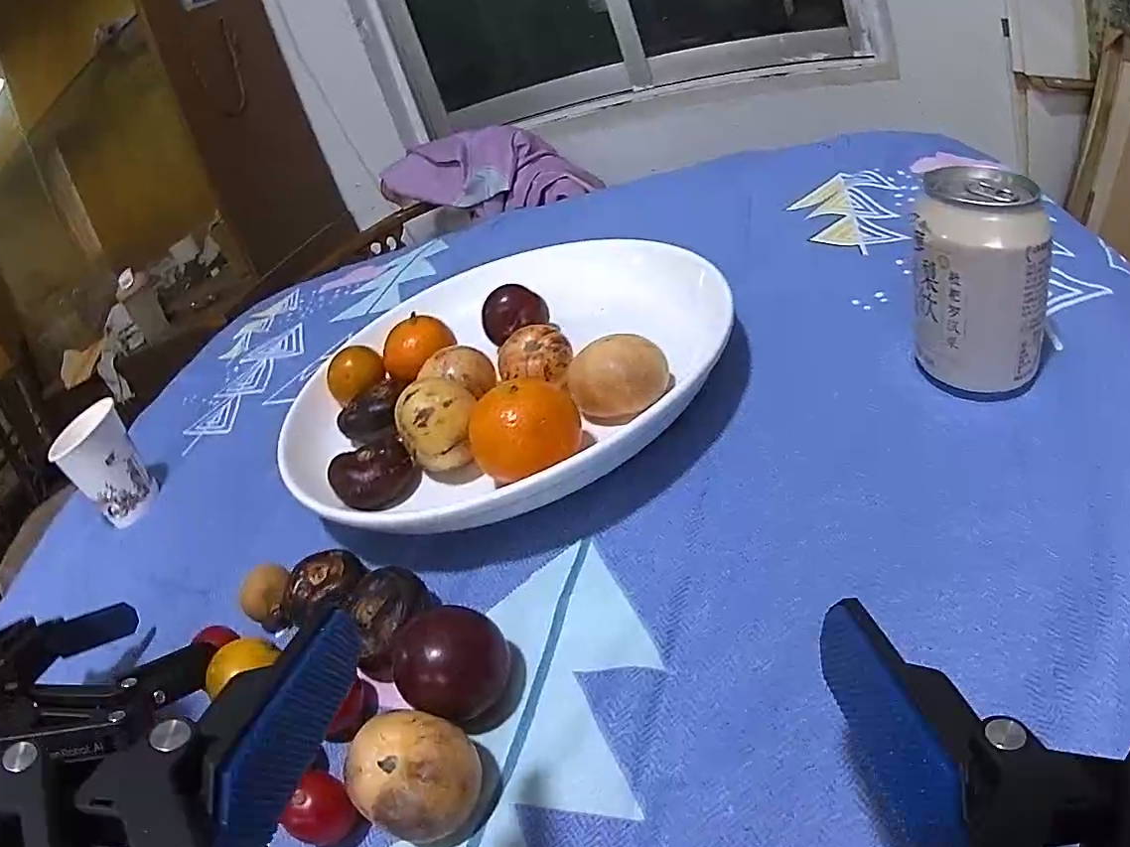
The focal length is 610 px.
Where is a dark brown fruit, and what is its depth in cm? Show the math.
Pixel: (513, 306)
Edges: (483, 323), (541, 297)
Size in the image = √((541 - 483)² + (323 - 297)²) = 64 px
Real size ≈ 3.7 cm
Depth = focal length · real size / size in the image = 610 · 3.7 / 64 = 35.3 cm
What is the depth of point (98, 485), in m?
0.35
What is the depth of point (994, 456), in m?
0.21
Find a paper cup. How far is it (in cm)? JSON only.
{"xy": [93, 449], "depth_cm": 33.9}
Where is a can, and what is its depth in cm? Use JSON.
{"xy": [982, 225], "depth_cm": 18.9}
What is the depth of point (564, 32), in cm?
124.0
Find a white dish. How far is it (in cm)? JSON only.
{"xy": [662, 292], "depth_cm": 35.0}
